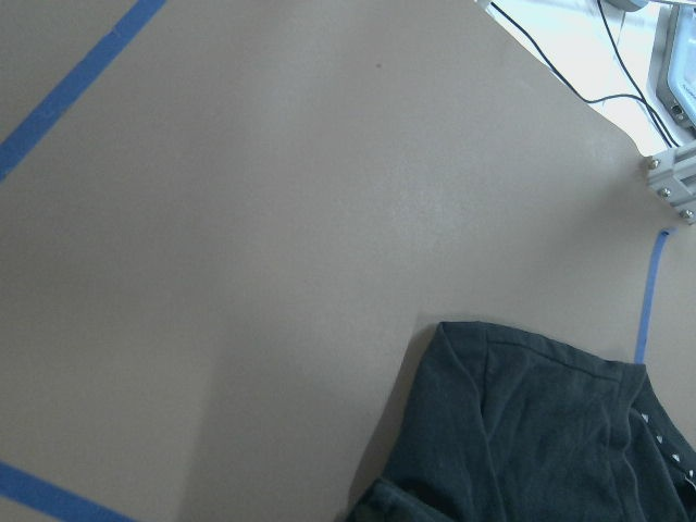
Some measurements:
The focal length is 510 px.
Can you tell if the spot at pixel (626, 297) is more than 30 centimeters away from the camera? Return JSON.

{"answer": true}

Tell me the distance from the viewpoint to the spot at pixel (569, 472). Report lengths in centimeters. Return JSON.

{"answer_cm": 31.1}

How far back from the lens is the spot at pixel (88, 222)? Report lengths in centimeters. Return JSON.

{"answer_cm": 22.3}

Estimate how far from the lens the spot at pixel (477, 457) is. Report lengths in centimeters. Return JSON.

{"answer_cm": 27.2}

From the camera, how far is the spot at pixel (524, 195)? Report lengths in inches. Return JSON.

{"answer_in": 14.2}

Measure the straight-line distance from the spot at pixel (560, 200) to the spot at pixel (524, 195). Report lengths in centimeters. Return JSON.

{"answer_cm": 3.6}

